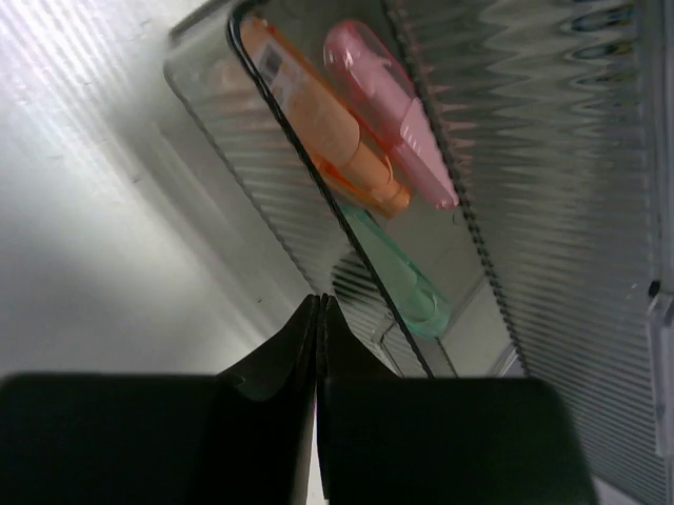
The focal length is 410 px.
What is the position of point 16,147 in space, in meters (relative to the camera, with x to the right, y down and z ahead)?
(-0.112, -0.039, 0.142)

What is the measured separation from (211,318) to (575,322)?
0.153 m

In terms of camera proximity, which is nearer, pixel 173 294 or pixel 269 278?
pixel 173 294

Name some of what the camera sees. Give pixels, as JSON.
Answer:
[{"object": "clear drawer", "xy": [263, 158]}]

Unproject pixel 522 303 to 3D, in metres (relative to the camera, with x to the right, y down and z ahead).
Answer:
(0.062, 0.015, 0.136)

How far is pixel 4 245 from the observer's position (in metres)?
0.146

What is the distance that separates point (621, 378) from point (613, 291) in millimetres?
37

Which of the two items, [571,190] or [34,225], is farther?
[34,225]

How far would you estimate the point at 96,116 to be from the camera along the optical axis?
0.154 meters

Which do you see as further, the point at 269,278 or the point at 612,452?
the point at 269,278

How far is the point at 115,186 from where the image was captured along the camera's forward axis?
6.41 inches

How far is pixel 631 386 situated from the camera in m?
0.121

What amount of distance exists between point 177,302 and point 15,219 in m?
0.069

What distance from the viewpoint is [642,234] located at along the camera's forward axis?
8.9 cm

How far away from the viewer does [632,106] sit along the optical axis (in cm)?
7.5

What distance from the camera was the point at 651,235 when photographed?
8.8 cm

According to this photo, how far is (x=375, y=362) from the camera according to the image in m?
0.087

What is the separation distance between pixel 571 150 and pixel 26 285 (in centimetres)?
18.2
